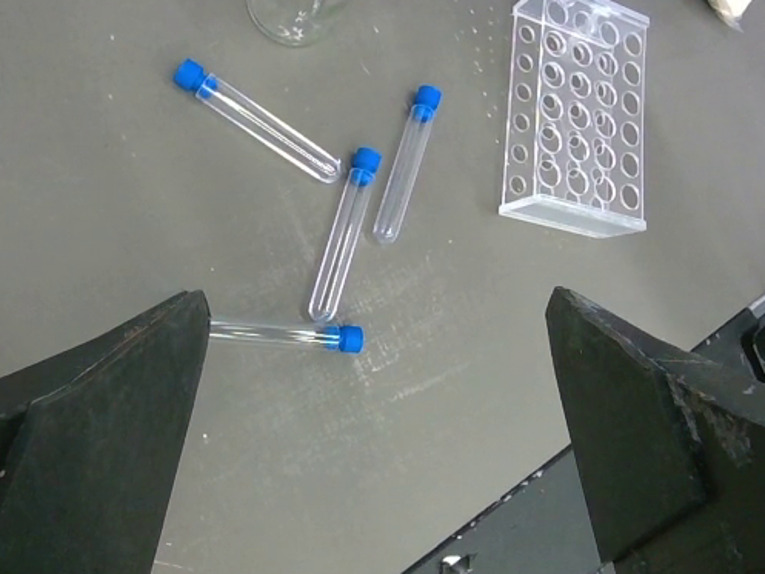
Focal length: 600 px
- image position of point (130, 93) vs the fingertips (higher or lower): higher
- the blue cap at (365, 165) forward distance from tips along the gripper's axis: 0.13 metres
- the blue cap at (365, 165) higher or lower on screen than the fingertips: higher
